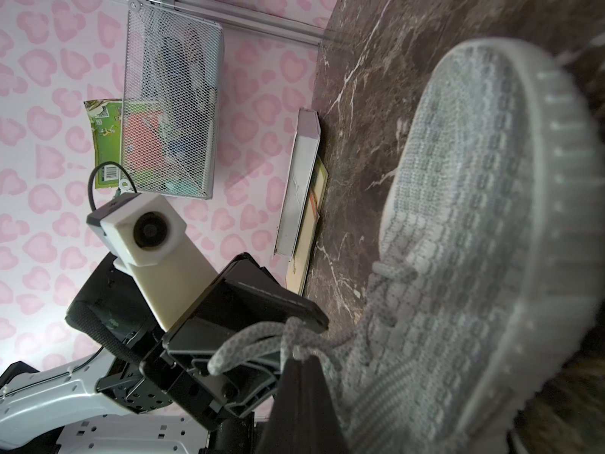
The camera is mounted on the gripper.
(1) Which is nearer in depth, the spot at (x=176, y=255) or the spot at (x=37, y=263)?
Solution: spot at (x=176, y=255)
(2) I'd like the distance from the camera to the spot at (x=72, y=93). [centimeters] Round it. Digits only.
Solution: 58
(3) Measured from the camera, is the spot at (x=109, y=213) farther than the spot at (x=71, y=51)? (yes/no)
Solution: no
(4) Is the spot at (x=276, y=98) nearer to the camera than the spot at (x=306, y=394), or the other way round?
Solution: spot at (x=306, y=394)
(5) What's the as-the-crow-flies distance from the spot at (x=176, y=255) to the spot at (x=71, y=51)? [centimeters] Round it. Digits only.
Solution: 73
